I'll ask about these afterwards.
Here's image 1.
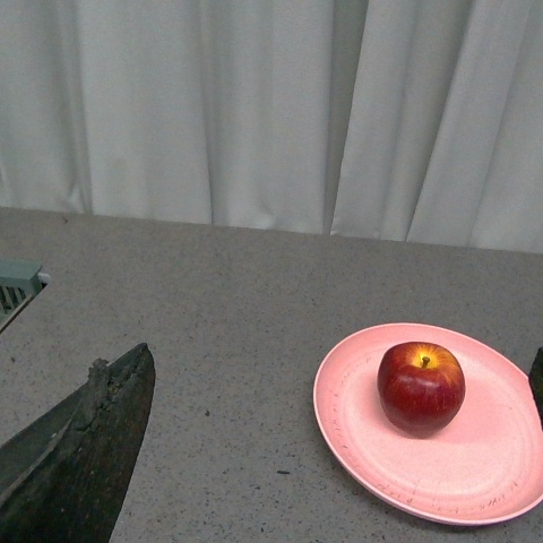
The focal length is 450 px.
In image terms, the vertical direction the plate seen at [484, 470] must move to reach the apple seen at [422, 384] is up.
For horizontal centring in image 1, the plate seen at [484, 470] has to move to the left.
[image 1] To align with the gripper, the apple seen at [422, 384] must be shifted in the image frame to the left.
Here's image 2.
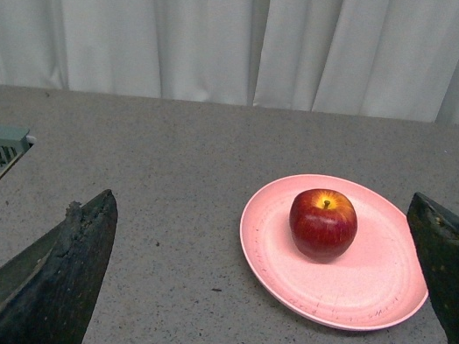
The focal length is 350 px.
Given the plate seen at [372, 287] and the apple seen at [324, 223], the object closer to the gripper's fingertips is the apple.
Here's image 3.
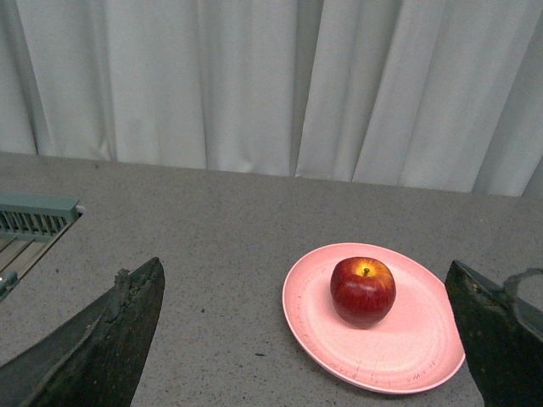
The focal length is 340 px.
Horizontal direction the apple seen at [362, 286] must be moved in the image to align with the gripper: left.
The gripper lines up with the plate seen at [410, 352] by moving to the right.
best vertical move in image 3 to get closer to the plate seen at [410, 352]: down
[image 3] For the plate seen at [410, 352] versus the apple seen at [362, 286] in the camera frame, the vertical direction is down.
